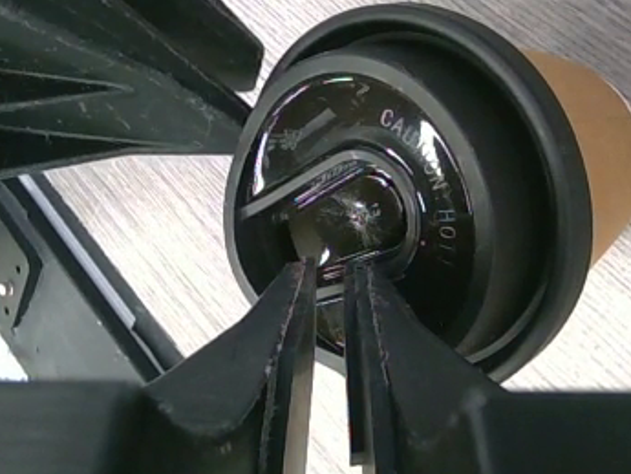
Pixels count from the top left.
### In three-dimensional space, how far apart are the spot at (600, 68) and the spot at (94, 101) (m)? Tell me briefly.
The distance is about 0.15 m.

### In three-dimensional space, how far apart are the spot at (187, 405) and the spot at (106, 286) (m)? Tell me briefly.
The distance is about 0.37 m.

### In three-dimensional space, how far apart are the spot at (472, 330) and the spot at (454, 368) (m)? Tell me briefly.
The distance is about 0.05 m.

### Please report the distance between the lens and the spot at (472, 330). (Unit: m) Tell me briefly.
Maybe 0.14 m.

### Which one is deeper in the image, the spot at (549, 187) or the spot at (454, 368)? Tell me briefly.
Probably the spot at (549, 187).

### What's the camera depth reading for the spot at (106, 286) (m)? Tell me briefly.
Looks like 0.43 m.

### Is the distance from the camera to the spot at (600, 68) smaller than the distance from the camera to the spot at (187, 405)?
no

